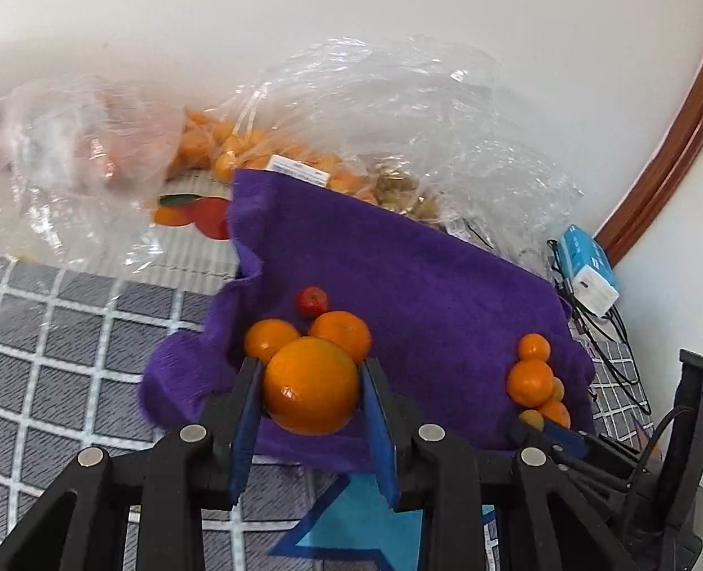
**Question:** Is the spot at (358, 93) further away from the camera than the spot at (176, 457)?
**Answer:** Yep.

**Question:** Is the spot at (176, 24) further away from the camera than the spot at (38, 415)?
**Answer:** Yep.

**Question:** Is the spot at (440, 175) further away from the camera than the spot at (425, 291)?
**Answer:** Yep.

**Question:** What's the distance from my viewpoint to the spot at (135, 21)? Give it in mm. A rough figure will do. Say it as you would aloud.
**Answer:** Two hundred twenty-eight millimetres.

